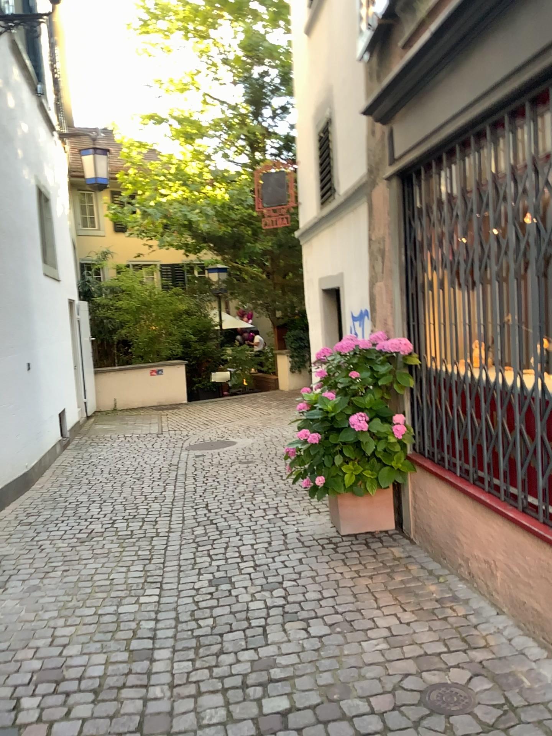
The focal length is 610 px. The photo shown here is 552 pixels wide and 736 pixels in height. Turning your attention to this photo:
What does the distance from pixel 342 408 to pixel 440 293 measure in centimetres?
97

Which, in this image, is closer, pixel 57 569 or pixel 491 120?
pixel 491 120

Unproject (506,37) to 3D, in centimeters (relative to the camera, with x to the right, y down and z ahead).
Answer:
(89, -124, 235)

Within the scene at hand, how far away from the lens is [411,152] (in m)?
3.26

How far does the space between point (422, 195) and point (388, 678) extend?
246 centimetres

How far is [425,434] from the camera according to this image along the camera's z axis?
3.60 m

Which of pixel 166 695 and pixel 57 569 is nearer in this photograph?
pixel 166 695

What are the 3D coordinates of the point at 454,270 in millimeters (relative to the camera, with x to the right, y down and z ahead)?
(911, -455, 3100)

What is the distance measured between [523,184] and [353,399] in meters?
1.77

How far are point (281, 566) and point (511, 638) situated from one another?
1.40 metres

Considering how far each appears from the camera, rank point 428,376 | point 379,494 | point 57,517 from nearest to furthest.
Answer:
point 428,376 → point 379,494 → point 57,517

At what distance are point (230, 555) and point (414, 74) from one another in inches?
115

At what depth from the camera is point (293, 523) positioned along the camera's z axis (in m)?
4.34

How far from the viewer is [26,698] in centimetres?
240

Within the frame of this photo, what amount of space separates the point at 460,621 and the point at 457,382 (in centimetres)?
115

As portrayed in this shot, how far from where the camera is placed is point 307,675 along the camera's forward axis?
7.78ft

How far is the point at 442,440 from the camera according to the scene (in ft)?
11.1

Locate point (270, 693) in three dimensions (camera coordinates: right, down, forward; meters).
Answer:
(-0.02, 1.25, 2.29)

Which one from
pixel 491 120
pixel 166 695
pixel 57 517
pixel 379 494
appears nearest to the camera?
pixel 166 695

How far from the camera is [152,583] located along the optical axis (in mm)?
3445

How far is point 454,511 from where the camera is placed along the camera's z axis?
127 inches

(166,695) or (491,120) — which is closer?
(166,695)

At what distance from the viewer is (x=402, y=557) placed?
3.49 m
